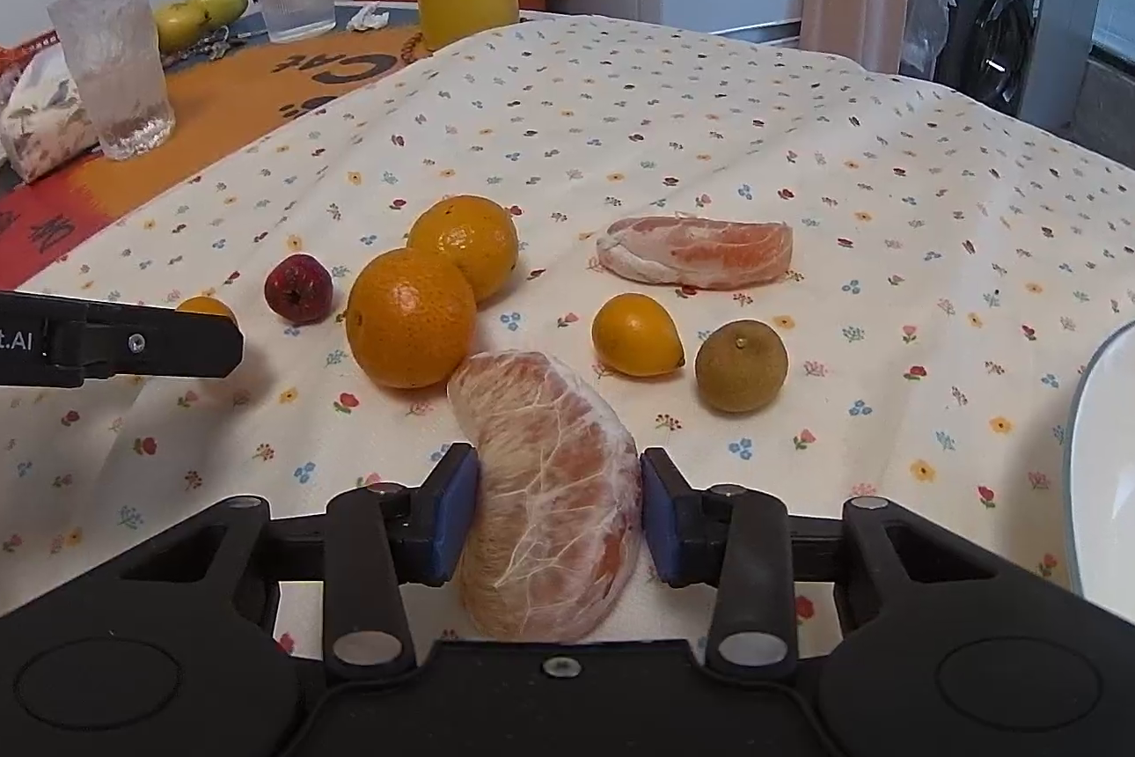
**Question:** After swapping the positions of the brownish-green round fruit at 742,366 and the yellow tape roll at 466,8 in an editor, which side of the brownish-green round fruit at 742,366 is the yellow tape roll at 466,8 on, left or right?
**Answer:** Right

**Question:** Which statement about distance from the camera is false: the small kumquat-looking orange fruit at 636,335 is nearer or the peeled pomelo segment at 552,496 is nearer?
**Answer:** The small kumquat-looking orange fruit is nearer

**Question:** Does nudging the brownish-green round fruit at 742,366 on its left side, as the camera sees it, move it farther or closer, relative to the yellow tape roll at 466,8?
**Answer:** Farther

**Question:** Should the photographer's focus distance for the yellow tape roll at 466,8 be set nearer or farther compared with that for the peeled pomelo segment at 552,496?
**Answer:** Farther

